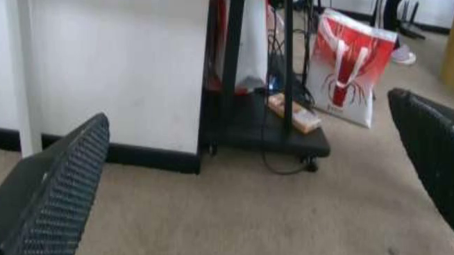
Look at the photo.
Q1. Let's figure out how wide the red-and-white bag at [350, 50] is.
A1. 0.26 meters

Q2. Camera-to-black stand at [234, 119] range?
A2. 1.11 meters

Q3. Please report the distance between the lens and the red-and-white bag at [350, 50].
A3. 1.32 meters

